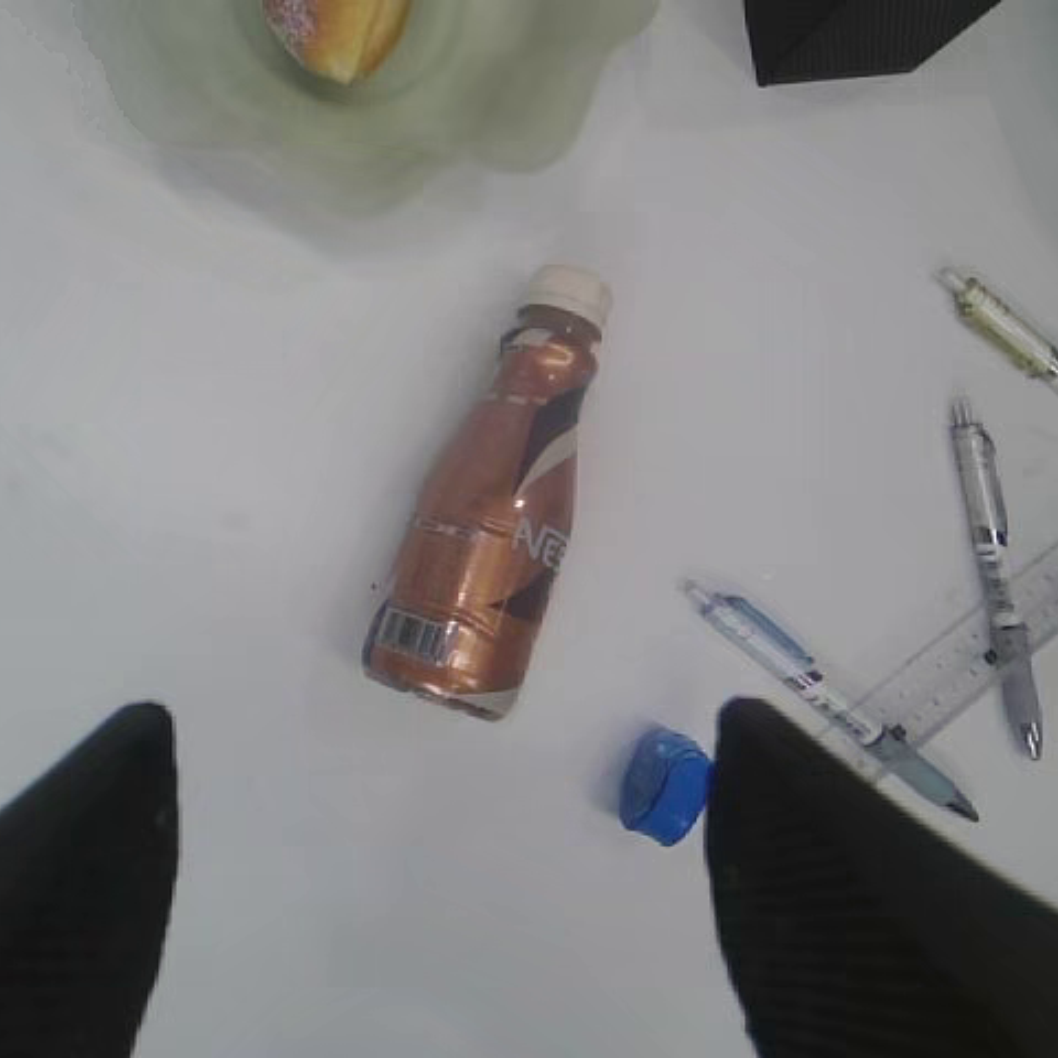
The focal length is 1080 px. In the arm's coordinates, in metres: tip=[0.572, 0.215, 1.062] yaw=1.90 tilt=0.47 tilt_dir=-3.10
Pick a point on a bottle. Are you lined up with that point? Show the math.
Bottle: pixel (488, 532)
Where the gripper would land: (324, 637)
Offset right in the picture ≈ 0.052 m
Offset up in the picture ≈ 0.038 m
Picture right, in the arm's axes = (cos(yaw), sin(yaw)) = (cos(1.90), sin(1.90)) = (-0.323, 0.946)
Picture up, in the arm's axes = (-sin(yaw), cos(yaw)) = (-0.946, -0.323)
Move = offset right · picture right + offset up · picture up = 0.052 · (-0.323, 0.946) + 0.038 · (-0.946, -0.323) = (-0.053, 0.037) m
New position = tip + move = (0.572, 0.215) + (-0.053, 0.037) = (0.519, 0.252) m
Length of the move = √((-0.053)² + 0.037²) = 0.065 m
Lined up (within 0.02 m)? 0.065 ≥ 0.02, so no
